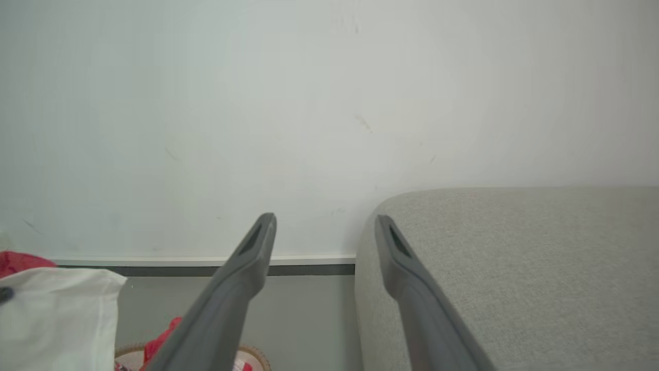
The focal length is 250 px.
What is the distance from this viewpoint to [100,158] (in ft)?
1.81

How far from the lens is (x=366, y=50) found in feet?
1.50

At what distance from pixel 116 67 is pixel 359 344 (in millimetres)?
761

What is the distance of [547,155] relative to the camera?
0.56 m

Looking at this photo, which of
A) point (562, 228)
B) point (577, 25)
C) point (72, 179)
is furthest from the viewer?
point (72, 179)

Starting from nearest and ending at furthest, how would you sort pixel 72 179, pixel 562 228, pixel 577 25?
pixel 562 228 → pixel 577 25 → pixel 72 179

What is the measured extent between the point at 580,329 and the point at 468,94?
450 millimetres

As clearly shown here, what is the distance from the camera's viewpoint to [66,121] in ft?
1.66

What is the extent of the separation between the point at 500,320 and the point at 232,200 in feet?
1.86

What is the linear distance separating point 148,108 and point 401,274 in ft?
2.03

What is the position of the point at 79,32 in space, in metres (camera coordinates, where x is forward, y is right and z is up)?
(0.428, -0.468, 0.324)

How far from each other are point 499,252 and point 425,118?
0.33 meters

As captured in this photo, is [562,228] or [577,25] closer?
[562,228]

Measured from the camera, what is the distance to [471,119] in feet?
1.70

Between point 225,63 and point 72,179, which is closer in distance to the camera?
point 225,63

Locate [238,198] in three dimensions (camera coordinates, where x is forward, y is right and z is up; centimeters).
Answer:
(61.0, -22.3, 1.8)

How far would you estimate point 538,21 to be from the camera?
427mm

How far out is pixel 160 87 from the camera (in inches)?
18.94

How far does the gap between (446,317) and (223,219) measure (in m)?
0.65

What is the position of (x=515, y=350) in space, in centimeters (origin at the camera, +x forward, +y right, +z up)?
(19.7, 15.3, -11.9)

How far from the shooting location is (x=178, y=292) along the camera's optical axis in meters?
0.68

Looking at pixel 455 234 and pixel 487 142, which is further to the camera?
pixel 487 142

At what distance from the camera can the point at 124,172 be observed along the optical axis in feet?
1.87
